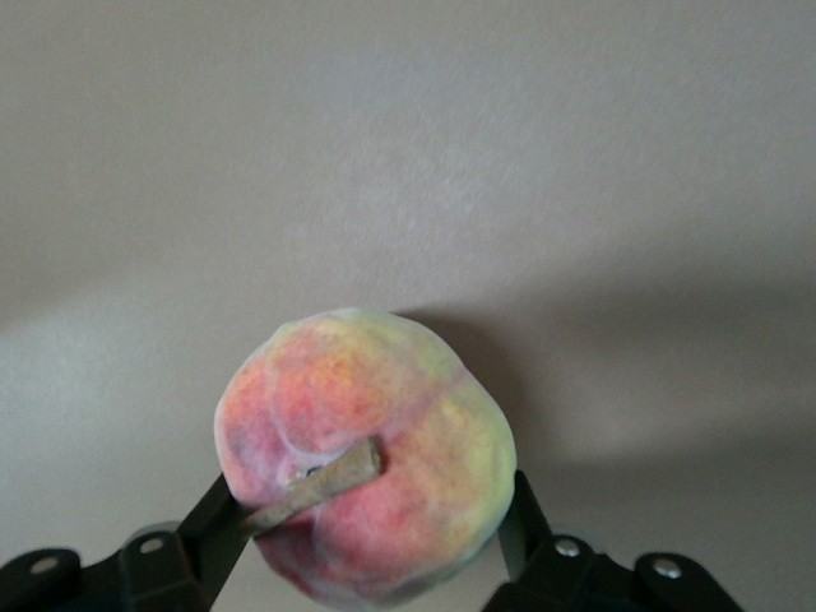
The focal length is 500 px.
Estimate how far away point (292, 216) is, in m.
0.17
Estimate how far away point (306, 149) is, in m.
0.17
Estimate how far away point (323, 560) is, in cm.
11.5
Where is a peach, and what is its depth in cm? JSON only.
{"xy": [349, 375], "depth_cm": 11.5}
